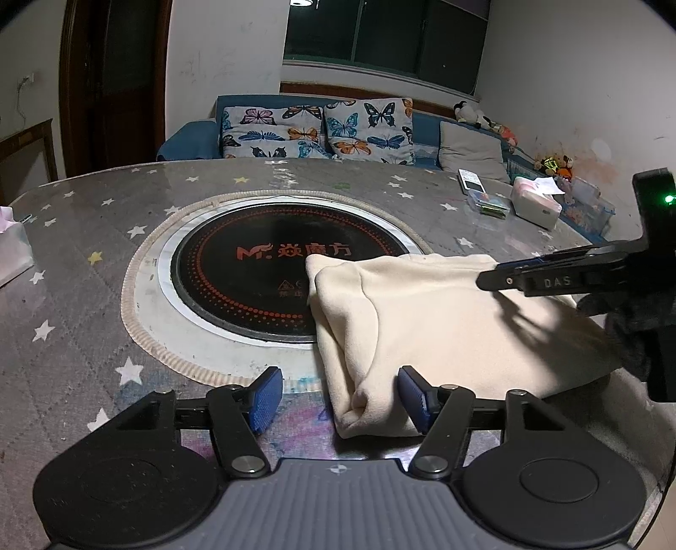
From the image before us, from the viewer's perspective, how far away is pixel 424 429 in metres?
0.100

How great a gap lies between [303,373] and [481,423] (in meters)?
0.121

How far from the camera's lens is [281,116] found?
5.362 feet

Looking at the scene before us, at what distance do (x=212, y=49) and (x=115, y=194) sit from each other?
5.915 ft

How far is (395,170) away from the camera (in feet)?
1.882

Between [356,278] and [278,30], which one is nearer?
[356,278]

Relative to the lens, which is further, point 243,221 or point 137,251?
point 243,221

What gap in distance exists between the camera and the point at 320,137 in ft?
5.873

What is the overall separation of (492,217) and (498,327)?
0.324 metres

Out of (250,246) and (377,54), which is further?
(377,54)

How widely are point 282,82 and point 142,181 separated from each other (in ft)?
6.246

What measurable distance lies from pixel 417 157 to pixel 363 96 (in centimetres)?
67.4

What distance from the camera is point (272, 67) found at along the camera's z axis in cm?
161.6

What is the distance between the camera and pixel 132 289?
0.734 feet

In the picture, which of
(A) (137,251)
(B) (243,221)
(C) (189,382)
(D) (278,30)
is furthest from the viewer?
(D) (278,30)

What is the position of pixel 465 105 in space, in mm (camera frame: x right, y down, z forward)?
(1019, -1547, 2064)

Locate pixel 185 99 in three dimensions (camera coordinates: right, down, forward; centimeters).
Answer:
(-100.1, -127.6, 156.2)

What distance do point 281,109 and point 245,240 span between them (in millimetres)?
1722

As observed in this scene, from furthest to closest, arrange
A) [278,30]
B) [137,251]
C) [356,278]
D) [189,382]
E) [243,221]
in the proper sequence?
[278,30], [243,221], [137,251], [356,278], [189,382]

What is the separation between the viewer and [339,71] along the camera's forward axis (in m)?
2.055

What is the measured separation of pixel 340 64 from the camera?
2172mm

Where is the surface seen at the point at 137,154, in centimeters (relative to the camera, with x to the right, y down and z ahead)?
(-151.2, -106.6, 181.8)

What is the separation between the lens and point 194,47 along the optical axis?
1349 mm
